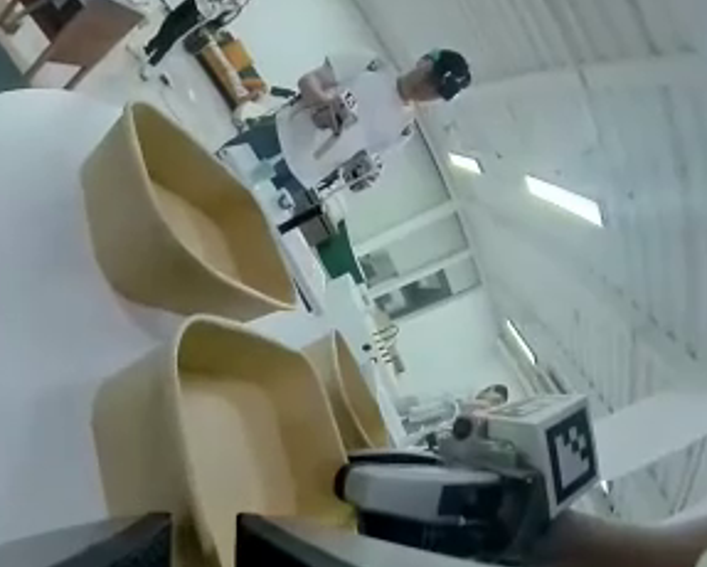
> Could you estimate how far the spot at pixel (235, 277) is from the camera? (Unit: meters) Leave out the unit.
0.289
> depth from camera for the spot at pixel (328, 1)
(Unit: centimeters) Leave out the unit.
521.8
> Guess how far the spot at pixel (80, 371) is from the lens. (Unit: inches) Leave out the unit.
4.4
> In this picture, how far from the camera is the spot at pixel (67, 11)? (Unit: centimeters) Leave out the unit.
106.7
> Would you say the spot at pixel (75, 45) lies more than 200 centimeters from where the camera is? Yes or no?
No.
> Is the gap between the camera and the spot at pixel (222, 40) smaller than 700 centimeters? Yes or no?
Yes.
